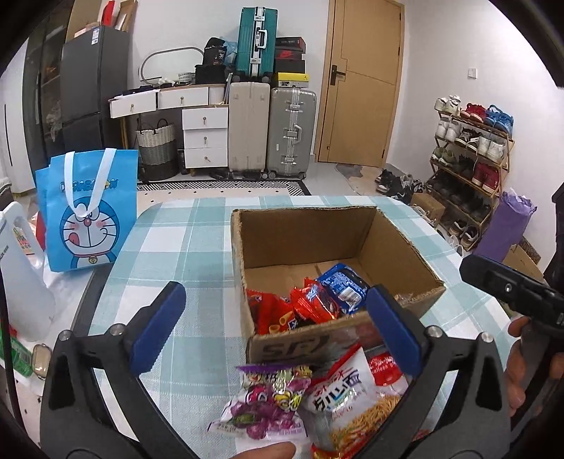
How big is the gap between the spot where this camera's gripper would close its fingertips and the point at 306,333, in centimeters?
9.0

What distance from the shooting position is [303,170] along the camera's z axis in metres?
2.290

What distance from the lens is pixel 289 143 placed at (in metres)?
2.110

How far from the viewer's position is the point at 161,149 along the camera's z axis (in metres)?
1.993

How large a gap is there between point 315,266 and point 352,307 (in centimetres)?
13.9

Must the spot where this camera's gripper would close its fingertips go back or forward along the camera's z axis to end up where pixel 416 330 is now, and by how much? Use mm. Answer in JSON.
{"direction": "back", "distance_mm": 57}

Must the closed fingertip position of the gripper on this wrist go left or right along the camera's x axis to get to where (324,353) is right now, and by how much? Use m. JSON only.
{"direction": "right", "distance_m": 0.063}

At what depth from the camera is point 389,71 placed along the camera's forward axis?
2.185m

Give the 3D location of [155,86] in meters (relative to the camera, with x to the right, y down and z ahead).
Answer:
(-1.304, -1.471, 1.763)

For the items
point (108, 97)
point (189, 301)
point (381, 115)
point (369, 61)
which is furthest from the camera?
point (381, 115)

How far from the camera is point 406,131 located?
249.9cm

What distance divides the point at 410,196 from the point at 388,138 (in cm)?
119.1

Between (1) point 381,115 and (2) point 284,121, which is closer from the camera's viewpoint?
(2) point 284,121

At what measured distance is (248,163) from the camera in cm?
218.6

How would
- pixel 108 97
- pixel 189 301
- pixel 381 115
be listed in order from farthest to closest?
pixel 381 115, pixel 108 97, pixel 189 301

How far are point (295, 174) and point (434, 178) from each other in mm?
1638

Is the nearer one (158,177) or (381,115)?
(158,177)

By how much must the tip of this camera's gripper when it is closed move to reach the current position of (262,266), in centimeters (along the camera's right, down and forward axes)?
(-2.5, 5.2, 28.6)

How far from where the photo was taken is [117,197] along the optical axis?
47.3cm

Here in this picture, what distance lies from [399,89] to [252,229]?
10.935ft

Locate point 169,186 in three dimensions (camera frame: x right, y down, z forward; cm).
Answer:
(-106.6, -35.1, 198.7)

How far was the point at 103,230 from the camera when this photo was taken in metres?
0.469

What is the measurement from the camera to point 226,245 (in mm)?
487

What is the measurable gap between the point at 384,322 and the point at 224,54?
2365 mm

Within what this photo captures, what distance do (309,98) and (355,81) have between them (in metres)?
1.029

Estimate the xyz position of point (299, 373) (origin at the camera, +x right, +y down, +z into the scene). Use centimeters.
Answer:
(3.0, 18.9, 22.2)
